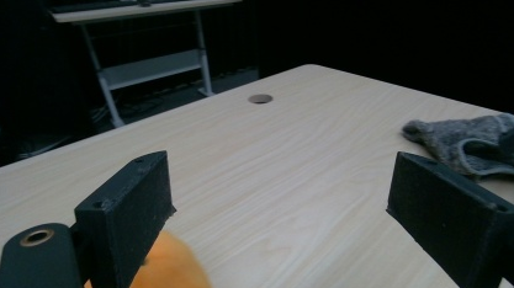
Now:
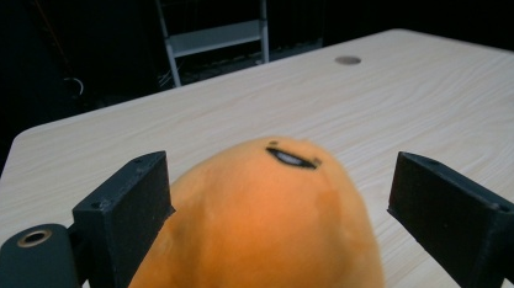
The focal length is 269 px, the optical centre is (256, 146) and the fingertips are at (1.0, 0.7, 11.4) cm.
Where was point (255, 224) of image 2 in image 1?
out of view
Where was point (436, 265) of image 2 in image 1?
out of view
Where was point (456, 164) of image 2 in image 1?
[340, 207]
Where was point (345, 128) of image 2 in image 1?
[246, 175]
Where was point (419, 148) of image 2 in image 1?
[311, 191]
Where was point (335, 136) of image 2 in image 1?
[236, 185]
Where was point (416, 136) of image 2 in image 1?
[310, 178]
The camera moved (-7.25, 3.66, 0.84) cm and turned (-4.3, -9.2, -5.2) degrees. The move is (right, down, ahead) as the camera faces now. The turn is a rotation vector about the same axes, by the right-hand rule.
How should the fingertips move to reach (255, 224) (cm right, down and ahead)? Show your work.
In image 1: out of view, so can't triangulate
Estimated depth ≈ 9.3 cm
Right of the camera = (x - centre x) · depth / focal length = (255 - 256) · 9.3 / 269 = 0.0 cm
Down from the camera = (y - centre y) · depth / focal length = (224 - 146) · 9.3 / 269 = 2.7 cm
Offset = (right, down, depth) - fingertips = (0.0, 2.7, 9.3) - (1.0, 0.7, 11.4) = (-1.0, 2.0, -2.1) cm
Would the fingertips close on that exact spot? maybe
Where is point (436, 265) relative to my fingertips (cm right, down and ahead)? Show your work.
In image 1: out of view, so can't triangulate
Estimated depth ≈ 19.3 cm
Right of the camera ≈ 13.1 cm
Down from the camera ≈ 8.6 cm
Offset = (right, down, depth) - fingertips = (13.1, 8.6, 19.3) - (1.0, 0.7, 11.4) = (12.1, 7.9, 7.9) cm
Would the fingertips close on that exact spot? no
